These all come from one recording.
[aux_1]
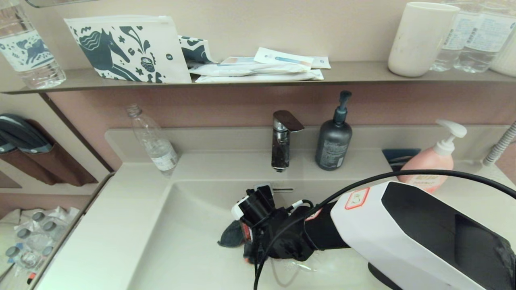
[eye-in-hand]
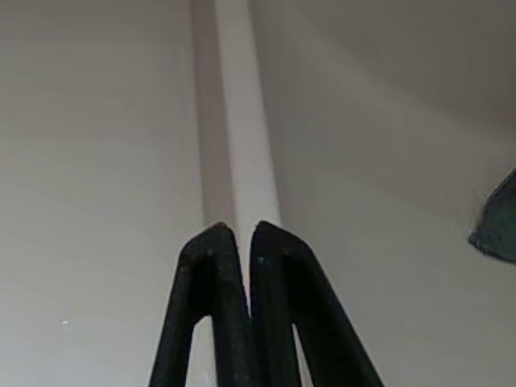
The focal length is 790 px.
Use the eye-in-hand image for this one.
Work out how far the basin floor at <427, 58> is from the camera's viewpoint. 54.8 centimetres
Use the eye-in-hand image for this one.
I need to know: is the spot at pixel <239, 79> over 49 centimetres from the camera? No
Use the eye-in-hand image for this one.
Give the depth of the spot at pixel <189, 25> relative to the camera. 53.7 centimetres
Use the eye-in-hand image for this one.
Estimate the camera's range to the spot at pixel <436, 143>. 54.1 centimetres
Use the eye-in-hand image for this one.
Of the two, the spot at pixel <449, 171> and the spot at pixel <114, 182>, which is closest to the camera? The spot at pixel <114, 182>
